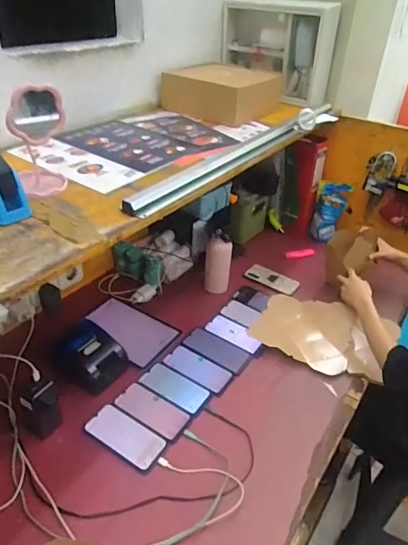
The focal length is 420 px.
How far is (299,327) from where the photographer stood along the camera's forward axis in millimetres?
1131

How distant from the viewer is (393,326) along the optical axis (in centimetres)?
118.7

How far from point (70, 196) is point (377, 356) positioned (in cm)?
76.2

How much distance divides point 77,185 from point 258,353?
0.59 m

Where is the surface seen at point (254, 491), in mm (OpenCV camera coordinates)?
(93, 403, 775)

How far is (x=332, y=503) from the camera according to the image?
61.35 inches

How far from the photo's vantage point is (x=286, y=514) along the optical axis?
744mm

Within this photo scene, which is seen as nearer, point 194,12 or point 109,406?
point 109,406

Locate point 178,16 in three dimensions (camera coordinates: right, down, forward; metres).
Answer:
(-0.076, -0.769, 1.264)

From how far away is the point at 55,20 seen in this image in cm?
97.0

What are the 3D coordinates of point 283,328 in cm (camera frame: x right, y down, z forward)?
(21.4, 15.0, 112.6)

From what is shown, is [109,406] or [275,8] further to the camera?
[275,8]

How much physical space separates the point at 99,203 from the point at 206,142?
39.4cm

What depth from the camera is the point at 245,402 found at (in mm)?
936

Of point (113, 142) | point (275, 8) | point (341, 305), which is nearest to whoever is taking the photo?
point (113, 142)

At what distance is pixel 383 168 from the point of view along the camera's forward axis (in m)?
1.35

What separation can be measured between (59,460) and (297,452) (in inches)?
18.31

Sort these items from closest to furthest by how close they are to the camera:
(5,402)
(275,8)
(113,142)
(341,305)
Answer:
(5,402)
(113,142)
(341,305)
(275,8)

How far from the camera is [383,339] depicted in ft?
3.27

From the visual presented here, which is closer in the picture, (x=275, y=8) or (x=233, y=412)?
(x=233, y=412)

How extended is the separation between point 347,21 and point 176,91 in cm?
57.8

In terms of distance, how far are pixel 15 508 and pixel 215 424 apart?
0.39 m

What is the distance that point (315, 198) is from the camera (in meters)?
1.50
